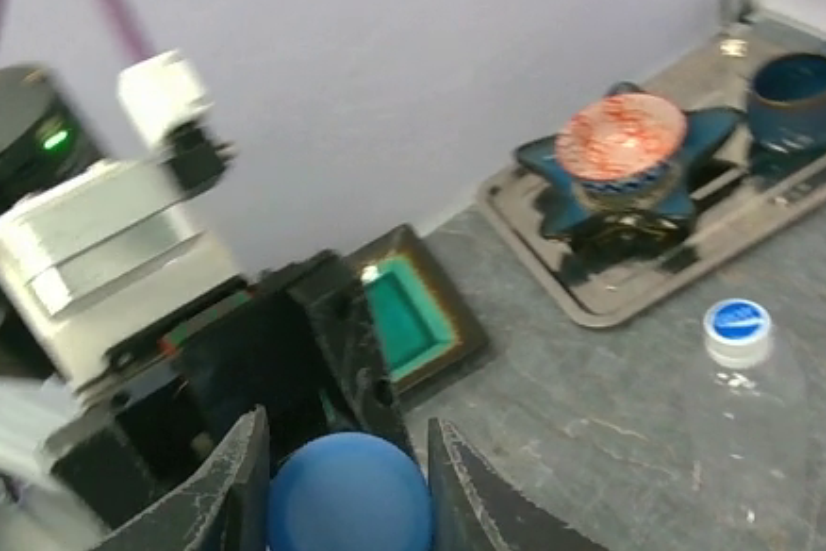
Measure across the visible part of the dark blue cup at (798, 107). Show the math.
Real size ≈ 9.0 cm
Opposite edges: (793, 53), (802, 150)
Size in pixels = √((802 − 793)² + (150 − 53)²) = 97 px
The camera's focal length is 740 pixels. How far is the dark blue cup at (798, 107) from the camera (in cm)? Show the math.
Depth = focal length × real size / size in pixels = 740 × 9.0 / 97 = 68.7 cm
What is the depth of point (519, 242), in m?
0.755
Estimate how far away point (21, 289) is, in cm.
18.3
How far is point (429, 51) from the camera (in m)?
0.765
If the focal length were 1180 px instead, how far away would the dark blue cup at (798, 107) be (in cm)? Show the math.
Depth = focal length × real size / size in pixels = 1180 × 9.0 / 97 = 109.5 cm
